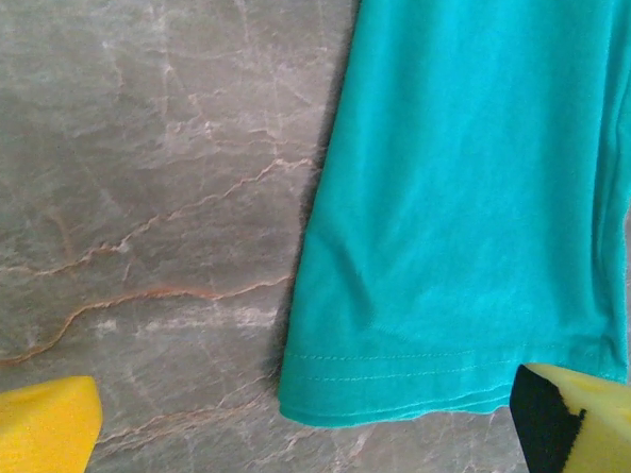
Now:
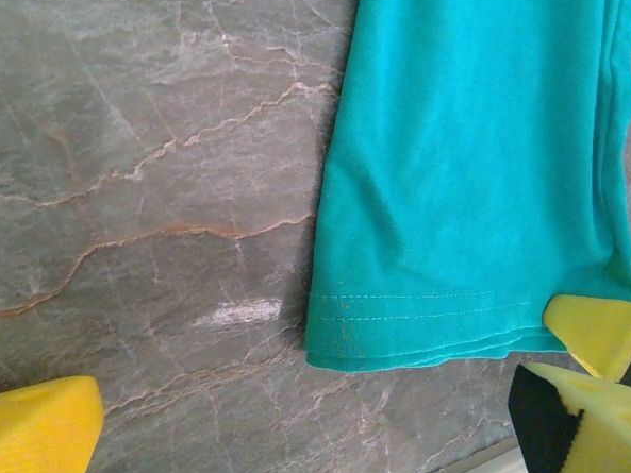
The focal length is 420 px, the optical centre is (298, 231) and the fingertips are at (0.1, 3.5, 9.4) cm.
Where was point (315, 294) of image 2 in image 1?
[288, 352]
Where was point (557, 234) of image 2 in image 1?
[554, 294]
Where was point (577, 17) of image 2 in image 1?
[576, 89]
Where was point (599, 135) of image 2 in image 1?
[600, 202]
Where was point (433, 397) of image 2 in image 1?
[414, 443]
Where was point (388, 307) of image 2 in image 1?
[358, 368]
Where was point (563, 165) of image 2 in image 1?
[561, 229]
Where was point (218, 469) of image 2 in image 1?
out of view
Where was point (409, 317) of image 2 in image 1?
[379, 377]
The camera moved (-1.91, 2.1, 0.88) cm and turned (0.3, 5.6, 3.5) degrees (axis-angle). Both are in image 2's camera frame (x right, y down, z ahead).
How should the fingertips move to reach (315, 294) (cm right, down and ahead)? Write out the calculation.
In image 1: (288, 352)
Lens distortion: small
Corrected for the turn = (288, 352) rotated by (-0.3, -5.6, -3.5) degrees = (254, 357)
Parallax in y = 357 - 294 = 63 px
Pixels from centre = 357 - 231 = 126 px
Depth = (focal length * move down - pixels from centre * move ahead) / parallax = (420 * 2.1 - 126 * 0.88) / 63 = (882 - 110.88) / 63 = 771.12 / 63 = 12.2 cm
Right of the camera = (x - centre x) * depth / focal length = (315 - 298) * 12.2 / 420 = 0.5 cm
Down from the camera = (y - centre y) * depth / focal length = (294 - 231) * 12.2 / 420 = 1.8 cm
From the fingertips = (right, down, depth) - fingertips = (0.5, 1.8, 12.2) - (0.1, 3.5, 9.4) = (0.4, -1.7, 2.8) cm
Between the fingers? no
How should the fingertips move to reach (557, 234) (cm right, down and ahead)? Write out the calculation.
In image 1: (554, 294)
Lens distortion: small
Corrected for the turn = (554, 294) rotated by (-0.3, -5.6, -3.5) degrees = (504, 279)
Parallax in x = 504 - 557 = -53 px
Pixels from centre = 504 - 298 = 206 px
Depth = (focal length * move right - pixels from centre * move ahead) / parallax = (420 * (-1.91) - 206 * 0.88) / (-53) = (-802.2 - 181.28) / (-53) = -983.48 / (-53) = 18.6 cm
Right of the camera = (x - centre x) * depth / focal length = (557 - 298) * 18.6 / 420 = 11.5 cm
Down from the camera = (y - centre y) * depth / focal length = (234 - 231) * 18.6 / 420 = 0.1 cm
From the fingertips = (right, down, depth) - fingertips = (11.5, 0.1, 18.6) - (0.1, 3.5, 9.4) = (11.4, -3.4, 9.2) cm
Between the fingers? no
